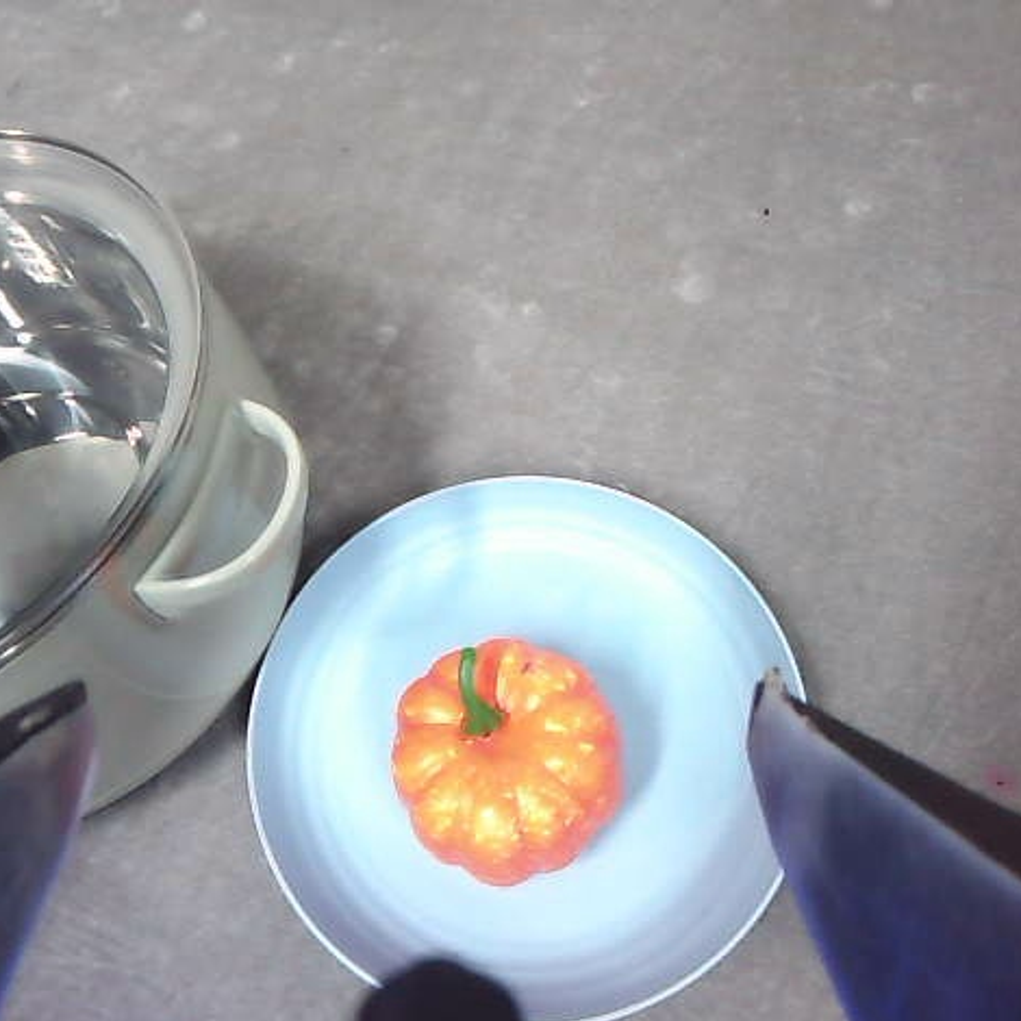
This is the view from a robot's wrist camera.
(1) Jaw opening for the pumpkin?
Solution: 0.075 m
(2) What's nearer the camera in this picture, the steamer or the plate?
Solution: the steamer
